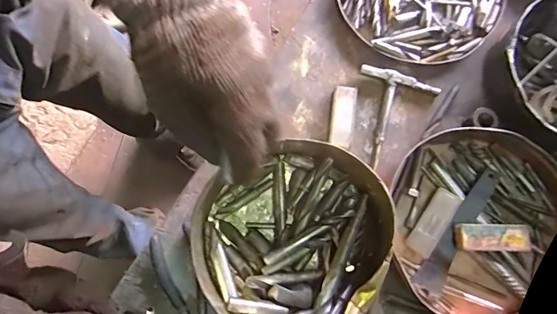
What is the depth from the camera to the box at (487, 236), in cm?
42.4
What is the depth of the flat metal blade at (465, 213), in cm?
42.8
